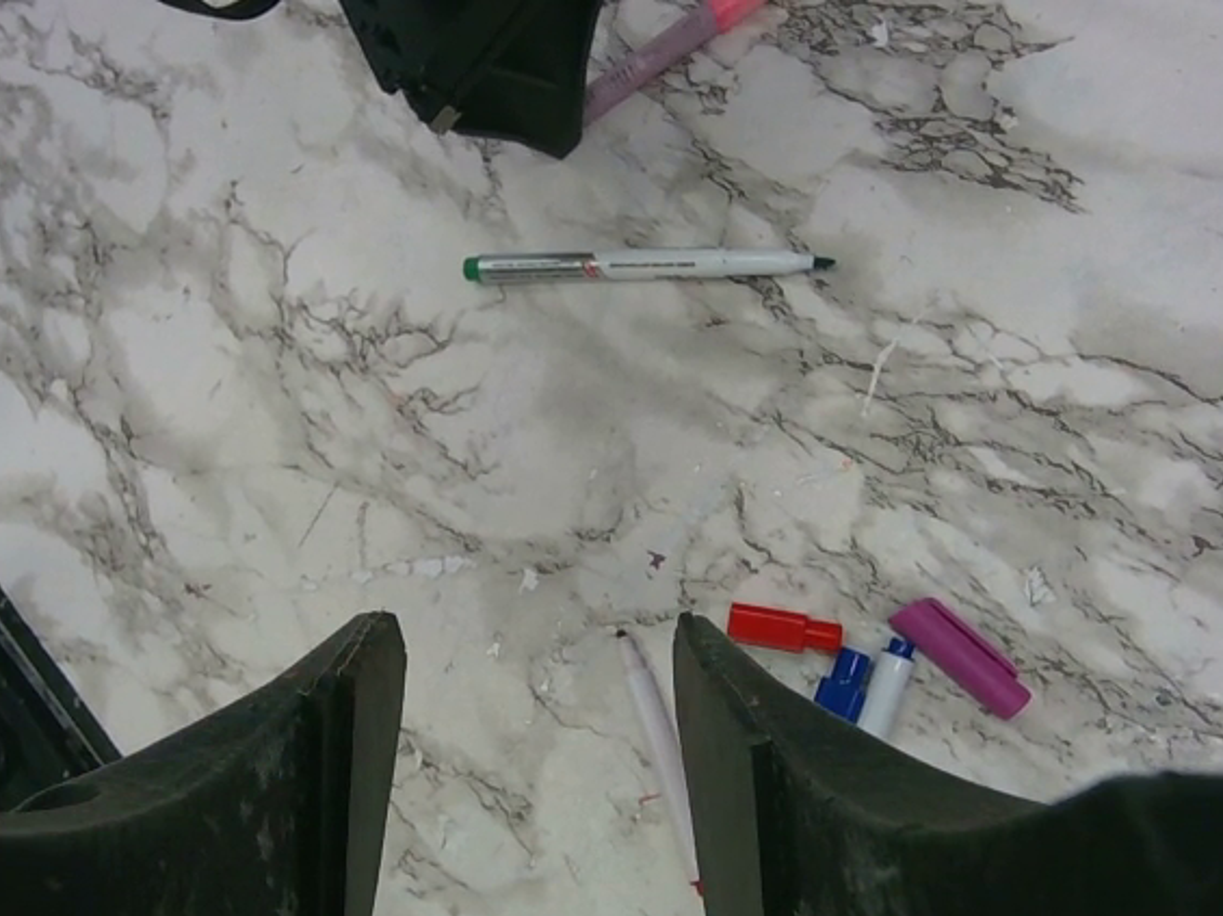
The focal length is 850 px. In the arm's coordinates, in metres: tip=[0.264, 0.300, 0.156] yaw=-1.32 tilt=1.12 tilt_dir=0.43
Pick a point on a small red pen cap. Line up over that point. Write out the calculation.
Small red pen cap: pixel (756, 626)
Where the gripper would land: (702, 671)
Gap right in the picture: about 0.021 m
Gap up in the picture: about 0.012 m
Picture right, in the arm's axes = (cos(yaw), sin(yaw)) = (cos(-1.32), sin(-1.32)) = (0.248, -0.969)
Picture up, in the arm's axes = (-sin(yaw), cos(yaw)) = (0.969, 0.248)
Move = gap right * picture right + gap up * picture up = 0.021 * (0.248, -0.969) + 0.012 * (0.969, 0.248) = (0.017, -0.017) m
New position = tip + move = (0.264, 0.300) + (0.017, -0.017) = (0.281, 0.283) m
Distance to move = sqrt(0.017^2 + (-0.017)^2) = 0.024 m
Lined up to begin with (within 0.02 m)? 0.024 >= 0.02, so no
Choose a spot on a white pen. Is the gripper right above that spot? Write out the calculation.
White pen: pixel (626, 265)
Where the gripper would land: (702, 671)
Gap right in the picture: about -0.017 m
Gap up in the picture: about 0.141 m
Picture right, in the arm's axes = (cos(yaw), sin(yaw)) = (cos(-1.32), sin(-1.32)) = (0.248, -0.969)
Picture up, in the arm's axes = (-sin(yaw), cos(yaw)) = (0.969, 0.248)
Move = gap right * picture right + gap up * picture up = -0.017 * (0.248, -0.969) + 0.141 * (0.969, 0.248) = (0.132, 0.051) m
New position = tip + move = (0.264, 0.300) + (0.132, 0.051) = (0.396, 0.351) m
Distance to move = sqrt(0.132^2 + 0.051^2) = 0.142 m
Lined up (within 0.02 m)? 0.142 >= 0.02, so no
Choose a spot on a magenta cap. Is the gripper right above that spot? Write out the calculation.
Magenta cap: pixel (929, 622)
Where the gripper would land: (702, 671)
Gap right in the picture: about 0.070 m
Gap up in the picture: about 0.011 m
Picture right, in the arm's axes = (cos(yaw), sin(yaw)) = (cos(-1.32), sin(-1.32)) = (0.248, -0.969)
Picture up, in the arm's axes = (-sin(yaw), cos(yaw)) = (0.969, 0.248)
Move = gap right * picture right + gap up * picture up = 0.070 * (0.248, -0.969) + 0.011 * (0.969, 0.248) = (0.028, -0.065) m
New position = tip + move = (0.264, 0.300) + (0.028, -0.065) = (0.292, 0.235) m
Distance to move = sqrt(0.028^2 + (-0.065)^2) = 0.071 m
Lined up (within 0.02 m)? 0.071 >= 0.02, so no
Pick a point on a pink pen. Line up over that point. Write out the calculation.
Pink pen: pixel (620, 87)
Where the gripper would land: (702, 671)
Gap right in the picture: about -0.017 m
Gap up in the picture: about 0.214 m
Picture right, in the arm's axes = (cos(yaw), sin(yaw)) = (cos(-1.32), sin(-1.32)) = (0.248, -0.969)
Picture up, in the arm's axes = (-sin(yaw), cos(yaw)) = (0.969, 0.248)
Move = gap right * picture right + gap up * picture up = -0.017 * (0.248, -0.969) + 0.214 * (0.969, 0.248) = (0.203, 0.070) m
New position = tip + move = (0.264, 0.300) + (0.203, 0.070) = (0.467, 0.370) m
Distance to move = sqrt(0.203^2 + 0.070^2) = 0.215 m
Lined up to begin with (within 0.02 m)? 0.215 >= 0.02, so no
